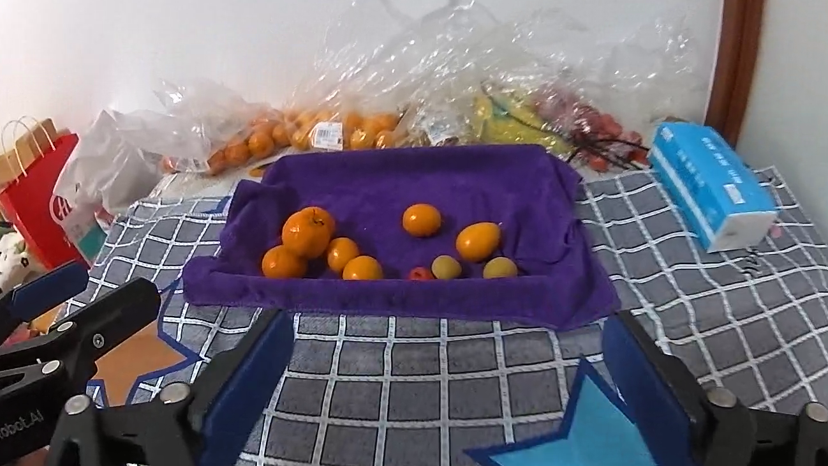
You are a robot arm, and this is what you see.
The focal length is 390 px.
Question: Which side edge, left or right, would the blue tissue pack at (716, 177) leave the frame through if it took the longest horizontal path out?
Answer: Left.

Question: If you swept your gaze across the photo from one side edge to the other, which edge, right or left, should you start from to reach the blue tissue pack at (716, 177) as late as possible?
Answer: Left.

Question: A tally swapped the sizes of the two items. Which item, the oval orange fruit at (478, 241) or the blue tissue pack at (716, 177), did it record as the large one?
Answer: The oval orange fruit.

